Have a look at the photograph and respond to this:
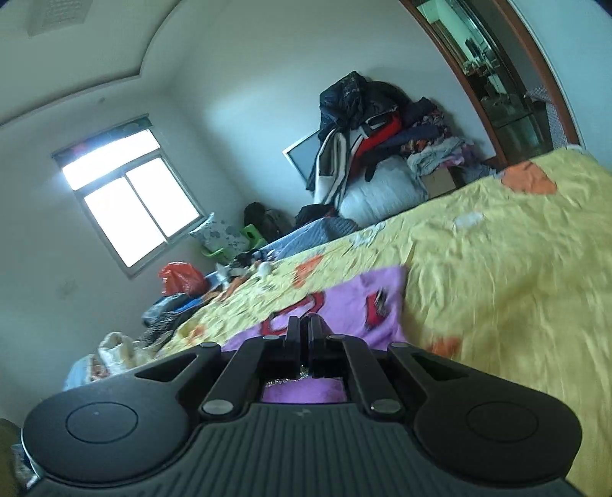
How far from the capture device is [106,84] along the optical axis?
6.324 ft

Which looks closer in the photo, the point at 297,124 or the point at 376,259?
the point at 376,259

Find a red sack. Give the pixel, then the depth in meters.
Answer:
(180, 277), 1.773 meters

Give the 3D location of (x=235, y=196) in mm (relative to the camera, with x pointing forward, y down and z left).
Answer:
(3293, -725, 828)

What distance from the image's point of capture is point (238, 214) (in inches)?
127.53

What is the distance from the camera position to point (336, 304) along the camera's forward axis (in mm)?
511

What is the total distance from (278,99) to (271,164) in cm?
72.0

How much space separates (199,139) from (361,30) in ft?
7.581

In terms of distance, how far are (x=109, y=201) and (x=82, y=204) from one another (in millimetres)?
295

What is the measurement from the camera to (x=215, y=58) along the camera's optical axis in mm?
2394

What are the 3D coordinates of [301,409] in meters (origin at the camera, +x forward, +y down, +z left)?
(0.056, 0.034, 0.001)

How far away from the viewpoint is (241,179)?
3231 millimetres

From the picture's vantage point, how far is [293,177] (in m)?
2.886

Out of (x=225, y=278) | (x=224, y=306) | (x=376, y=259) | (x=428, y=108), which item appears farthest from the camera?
(x=428, y=108)

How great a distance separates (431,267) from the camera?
41.4 centimetres

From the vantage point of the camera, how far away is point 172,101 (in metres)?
2.994

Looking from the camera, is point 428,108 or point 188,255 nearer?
point 428,108

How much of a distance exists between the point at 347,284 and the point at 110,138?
121.13 inches

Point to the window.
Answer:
(130, 199)

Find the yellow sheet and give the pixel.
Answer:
(497, 268)
